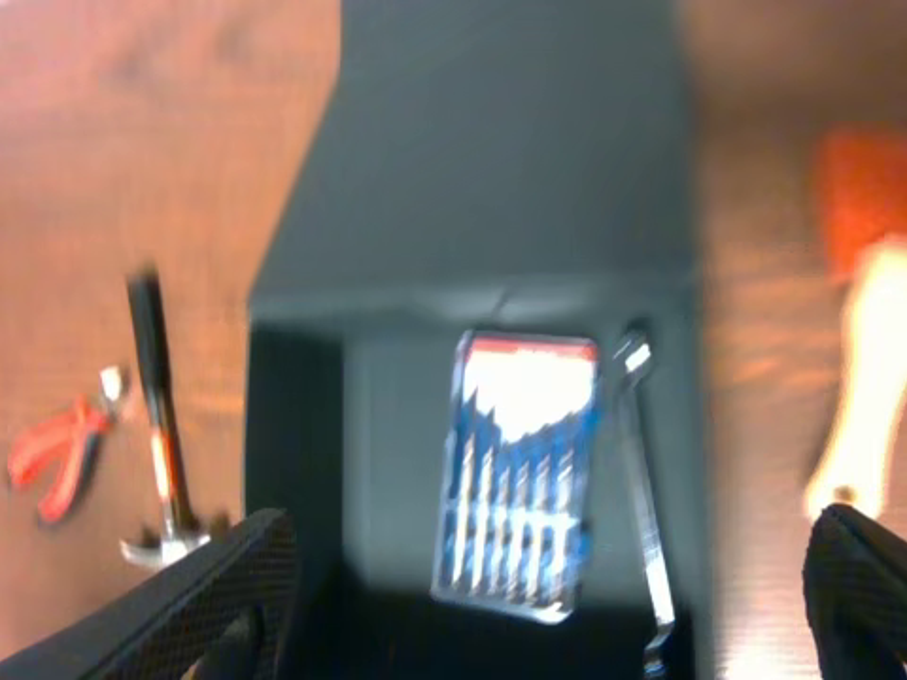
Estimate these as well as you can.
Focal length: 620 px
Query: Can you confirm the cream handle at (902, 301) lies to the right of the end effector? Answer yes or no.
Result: Yes
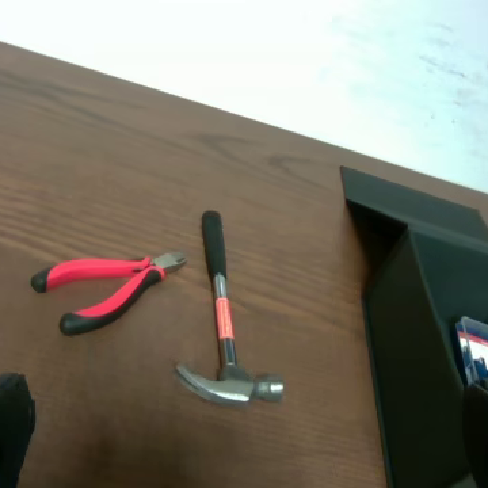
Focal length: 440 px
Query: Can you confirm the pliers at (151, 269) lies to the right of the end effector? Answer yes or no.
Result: No
